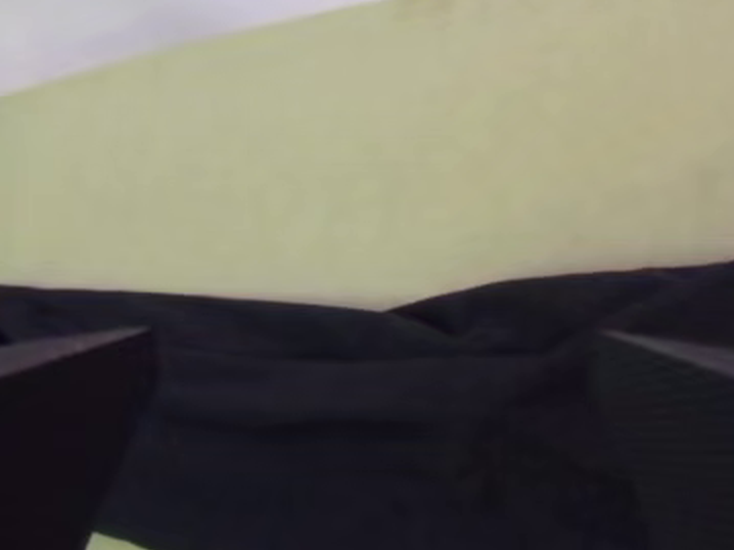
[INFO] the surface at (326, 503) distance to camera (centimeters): 36.6
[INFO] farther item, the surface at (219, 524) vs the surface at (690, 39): surface at (219, 524)
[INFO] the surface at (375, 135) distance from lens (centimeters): 43.2
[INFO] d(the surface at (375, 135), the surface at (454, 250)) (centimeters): 9.9
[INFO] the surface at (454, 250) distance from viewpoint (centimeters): 38.0
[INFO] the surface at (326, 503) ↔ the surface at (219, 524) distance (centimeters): 7.8
